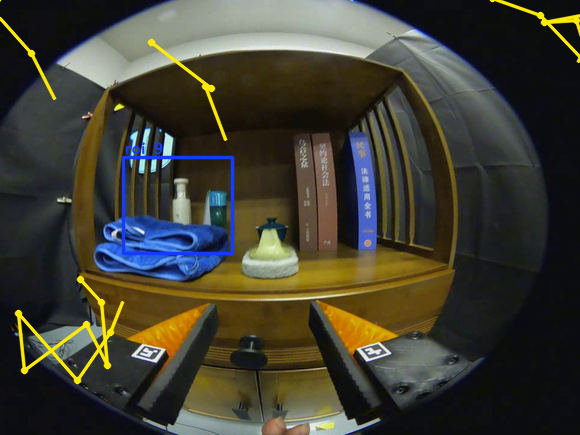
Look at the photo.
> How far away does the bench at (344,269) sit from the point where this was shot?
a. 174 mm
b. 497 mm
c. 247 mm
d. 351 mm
c
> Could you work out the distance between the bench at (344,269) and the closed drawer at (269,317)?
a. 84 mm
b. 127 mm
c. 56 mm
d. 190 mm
b
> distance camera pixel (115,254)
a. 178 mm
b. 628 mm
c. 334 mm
a
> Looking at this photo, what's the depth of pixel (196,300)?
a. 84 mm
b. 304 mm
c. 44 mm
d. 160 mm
d
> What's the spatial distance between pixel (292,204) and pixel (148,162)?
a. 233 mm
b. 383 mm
b
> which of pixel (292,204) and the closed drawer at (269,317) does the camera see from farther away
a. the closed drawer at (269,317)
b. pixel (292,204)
b
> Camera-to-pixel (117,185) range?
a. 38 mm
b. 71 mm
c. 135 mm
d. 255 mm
d
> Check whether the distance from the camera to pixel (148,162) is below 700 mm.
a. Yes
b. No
a
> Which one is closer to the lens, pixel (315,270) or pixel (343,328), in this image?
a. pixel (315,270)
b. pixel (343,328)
b
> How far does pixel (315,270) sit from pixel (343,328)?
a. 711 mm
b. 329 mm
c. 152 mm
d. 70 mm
c
